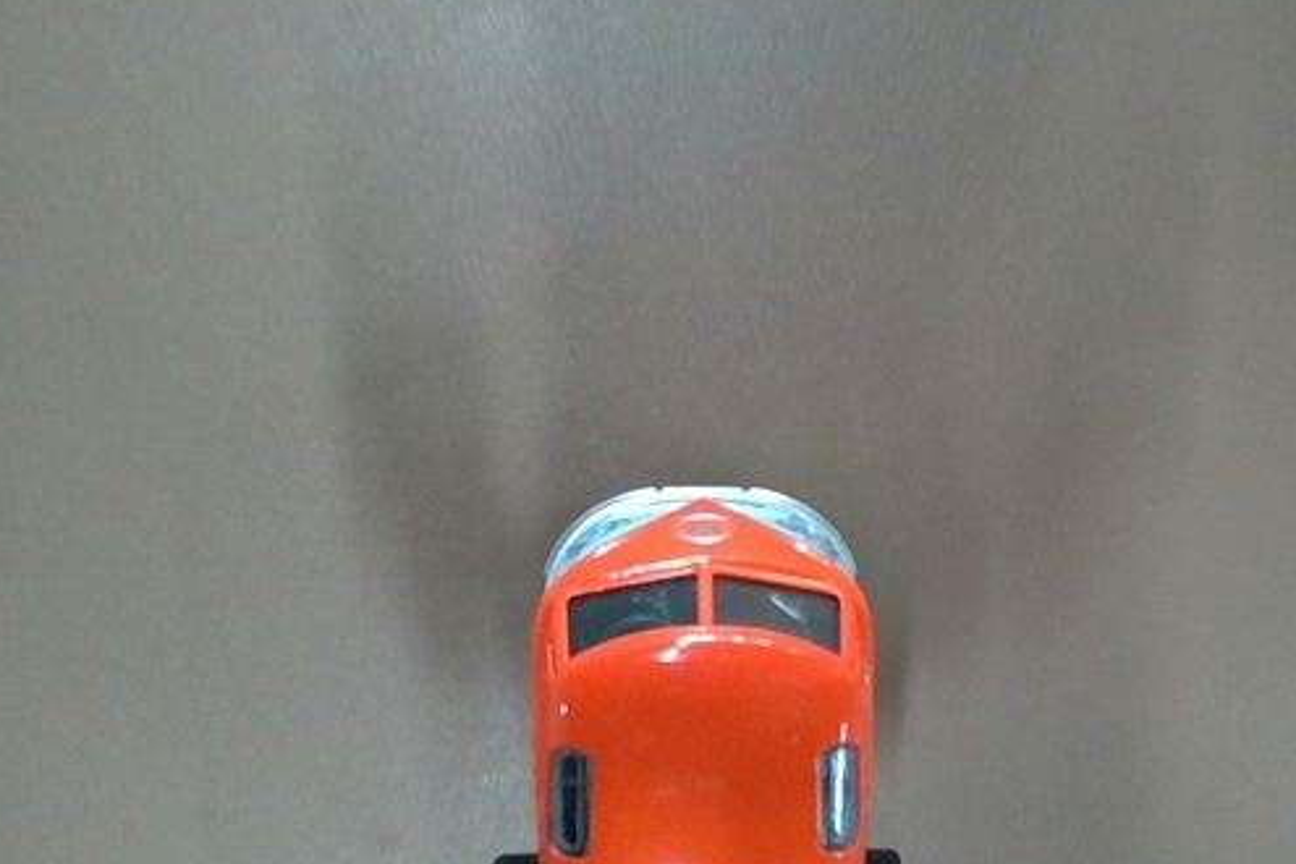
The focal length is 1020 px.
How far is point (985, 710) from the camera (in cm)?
17.6
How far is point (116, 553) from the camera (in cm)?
16.0
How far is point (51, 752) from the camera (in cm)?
16.5
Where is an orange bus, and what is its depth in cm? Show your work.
Pixel: (705, 721)
Edge pixels: (538, 812), (867, 812)
Apparent span = 867 - 538 = 329 px
Physical span ~ 4.3 cm
Depth = focal length * physical span / apparent span = 1020 * 4.3 / 329 = 13.3 cm
